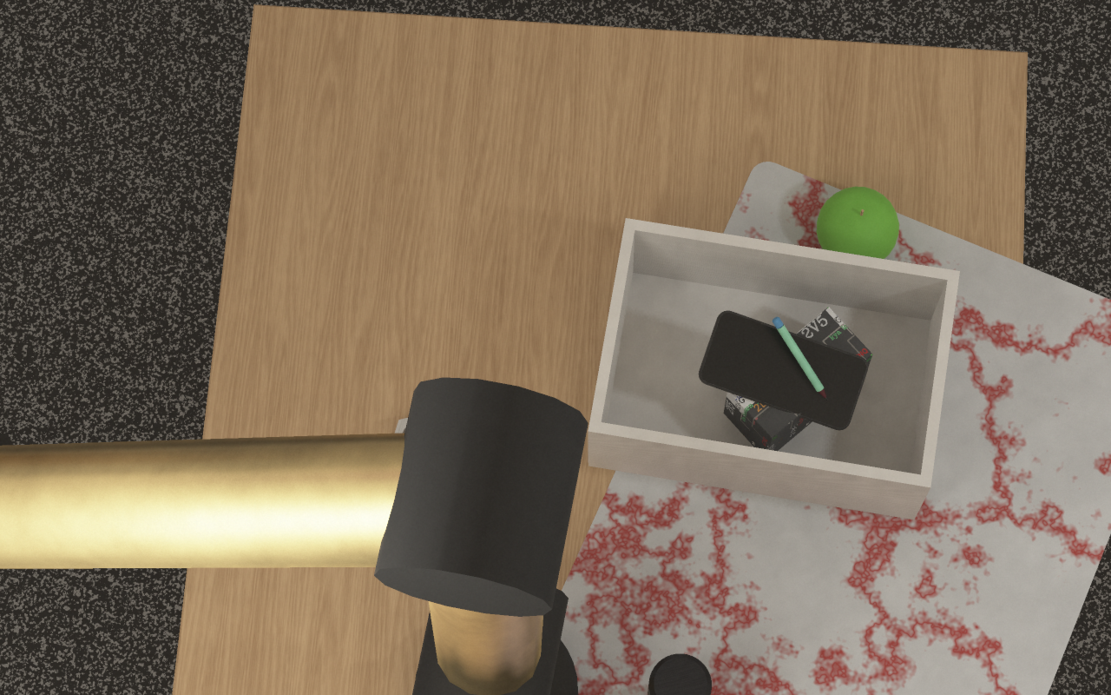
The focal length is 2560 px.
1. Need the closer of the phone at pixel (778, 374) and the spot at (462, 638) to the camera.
The spot at (462, 638) is the nearer one.
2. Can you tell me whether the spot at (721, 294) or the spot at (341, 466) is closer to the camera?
I'd say the spot at (341, 466).
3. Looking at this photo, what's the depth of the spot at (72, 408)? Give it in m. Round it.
I'd say 3.1 meters.
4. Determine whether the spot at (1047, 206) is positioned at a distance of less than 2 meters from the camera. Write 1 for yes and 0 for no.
0
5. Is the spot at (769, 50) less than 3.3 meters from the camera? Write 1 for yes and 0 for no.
1
